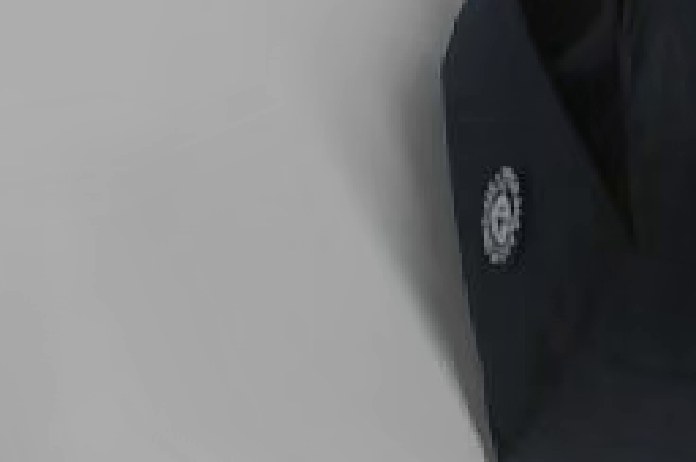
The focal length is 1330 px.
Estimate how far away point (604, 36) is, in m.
0.359
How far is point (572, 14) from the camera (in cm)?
39.6
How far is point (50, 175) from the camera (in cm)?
49.6
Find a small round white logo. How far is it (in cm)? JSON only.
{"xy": [504, 213], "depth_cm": 41.6}
